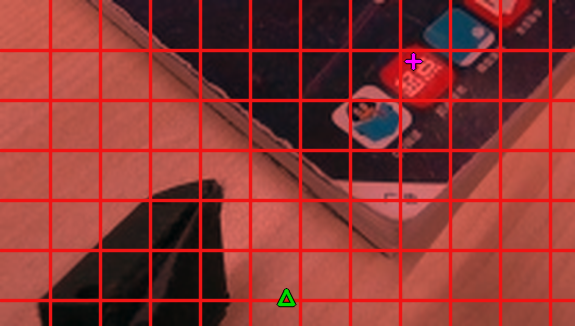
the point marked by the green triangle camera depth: 11.4 centimeters
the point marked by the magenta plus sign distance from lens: 12.6 centimeters
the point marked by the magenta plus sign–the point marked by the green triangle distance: 5.5 centimeters
